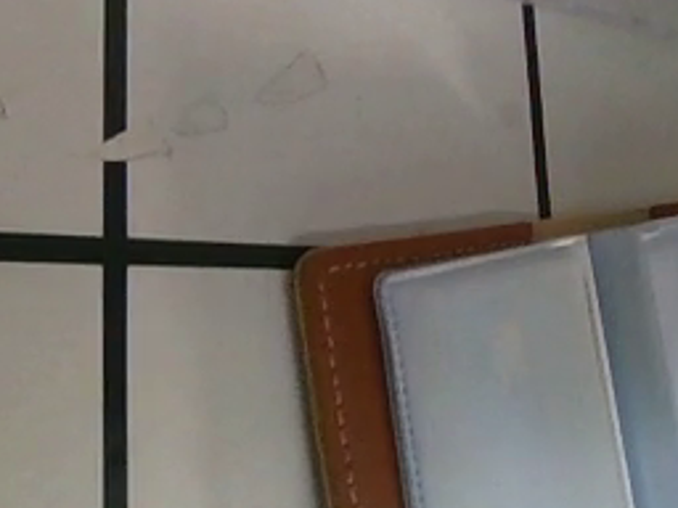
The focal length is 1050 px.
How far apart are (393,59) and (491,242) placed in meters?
0.04

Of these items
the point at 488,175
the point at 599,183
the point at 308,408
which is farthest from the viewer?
the point at 599,183

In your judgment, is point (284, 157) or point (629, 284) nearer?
point (284, 157)

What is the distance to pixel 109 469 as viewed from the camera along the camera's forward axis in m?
0.14

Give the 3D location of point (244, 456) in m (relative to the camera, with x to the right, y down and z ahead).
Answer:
(-0.014, 0.030, 0.161)

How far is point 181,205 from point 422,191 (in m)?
0.05

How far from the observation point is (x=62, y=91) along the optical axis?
0.14 metres

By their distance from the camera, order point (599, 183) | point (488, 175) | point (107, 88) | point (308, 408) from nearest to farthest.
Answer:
point (107, 88), point (308, 408), point (488, 175), point (599, 183)

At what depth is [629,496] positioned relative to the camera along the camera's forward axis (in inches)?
8.28

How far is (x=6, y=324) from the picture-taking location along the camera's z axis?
13.6cm

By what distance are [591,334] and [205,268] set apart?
85mm

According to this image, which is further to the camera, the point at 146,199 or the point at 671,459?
the point at 671,459

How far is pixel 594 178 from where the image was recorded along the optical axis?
22.9cm

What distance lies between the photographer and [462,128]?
20.1cm

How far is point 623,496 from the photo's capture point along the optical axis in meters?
0.21

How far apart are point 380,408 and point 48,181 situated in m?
0.07

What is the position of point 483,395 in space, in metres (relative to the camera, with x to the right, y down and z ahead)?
(0.024, 0.023, 0.184)

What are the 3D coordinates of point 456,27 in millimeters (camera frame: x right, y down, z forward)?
(23, -44, 203)

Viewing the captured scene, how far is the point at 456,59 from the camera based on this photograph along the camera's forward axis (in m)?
0.20

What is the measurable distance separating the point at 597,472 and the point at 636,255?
4.6 cm

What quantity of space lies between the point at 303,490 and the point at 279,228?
0.04m

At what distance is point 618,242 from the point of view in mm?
221
